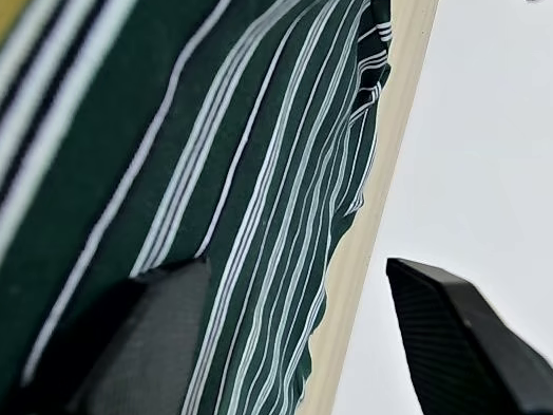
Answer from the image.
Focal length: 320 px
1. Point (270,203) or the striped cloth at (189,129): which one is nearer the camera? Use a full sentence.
Measured from the camera, the closer of point (270,203) and the striped cloth at (189,129) is the striped cloth at (189,129).
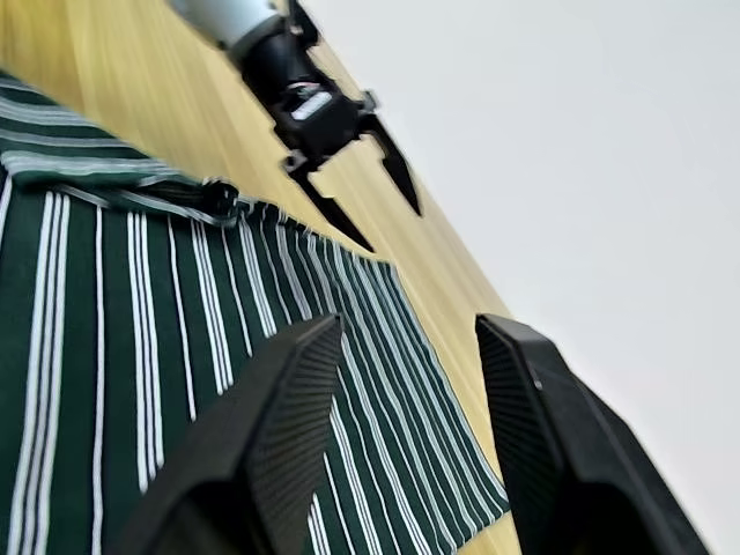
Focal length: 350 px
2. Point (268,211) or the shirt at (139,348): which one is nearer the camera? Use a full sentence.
Measured from the camera, the closer of point (268,211) and the shirt at (139,348) is the shirt at (139,348).
